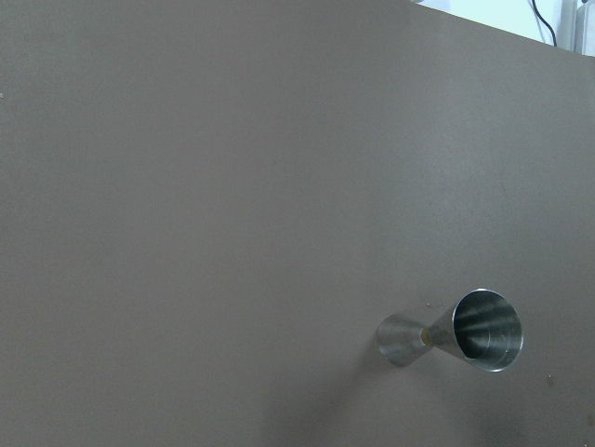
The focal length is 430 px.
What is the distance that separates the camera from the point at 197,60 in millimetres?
394

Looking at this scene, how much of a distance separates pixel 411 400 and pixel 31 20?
17.73 inches

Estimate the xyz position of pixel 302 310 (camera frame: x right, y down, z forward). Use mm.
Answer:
(4, 68, 349)

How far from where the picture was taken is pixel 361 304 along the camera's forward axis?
1.187 ft

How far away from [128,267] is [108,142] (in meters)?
0.11

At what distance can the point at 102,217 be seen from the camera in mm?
335

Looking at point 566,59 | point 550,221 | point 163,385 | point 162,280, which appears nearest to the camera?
point 163,385

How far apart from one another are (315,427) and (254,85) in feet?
0.97

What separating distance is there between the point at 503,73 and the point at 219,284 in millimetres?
382

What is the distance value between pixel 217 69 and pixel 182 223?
0.15 meters

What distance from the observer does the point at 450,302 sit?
1.248 feet

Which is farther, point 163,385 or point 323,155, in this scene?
point 323,155

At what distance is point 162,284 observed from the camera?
331mm

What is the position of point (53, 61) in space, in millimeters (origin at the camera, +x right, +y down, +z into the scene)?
(-205, -138, 362)

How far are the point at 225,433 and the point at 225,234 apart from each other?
149 millimetres

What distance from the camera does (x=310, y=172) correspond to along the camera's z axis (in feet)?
1.27

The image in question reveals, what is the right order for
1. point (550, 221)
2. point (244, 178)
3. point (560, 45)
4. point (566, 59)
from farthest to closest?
point (560, 45) > point (566, 59) > point (550, 221) > point (244, 178)

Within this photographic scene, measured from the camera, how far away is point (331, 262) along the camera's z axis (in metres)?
0.37

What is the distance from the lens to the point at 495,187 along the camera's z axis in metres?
0.43

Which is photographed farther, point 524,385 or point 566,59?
point 566,59

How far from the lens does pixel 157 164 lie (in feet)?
1.17

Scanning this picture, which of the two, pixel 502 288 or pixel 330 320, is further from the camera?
pixel 502 288

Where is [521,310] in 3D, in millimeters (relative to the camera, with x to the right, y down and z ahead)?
(204, 77, 394)
